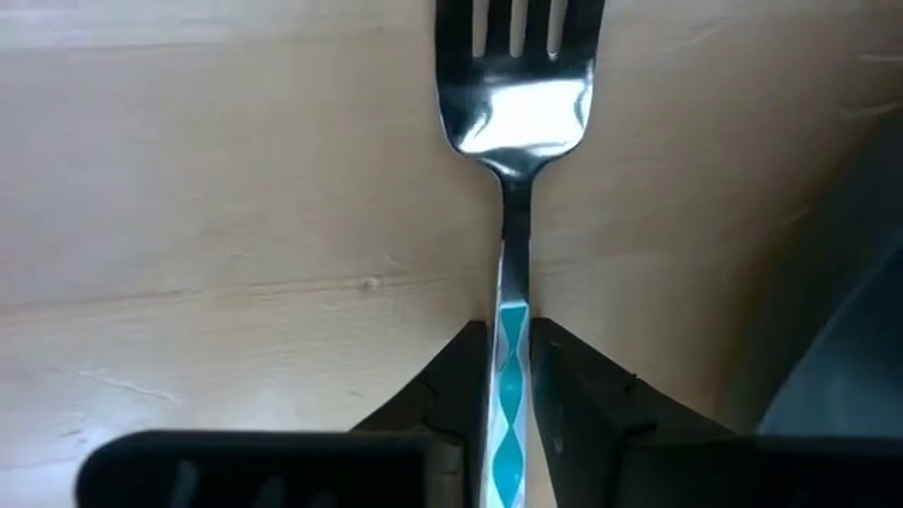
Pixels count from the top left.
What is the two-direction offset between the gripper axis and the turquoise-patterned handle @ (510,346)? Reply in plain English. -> 0.003 m right and 0.002 m down, then it's aligned.
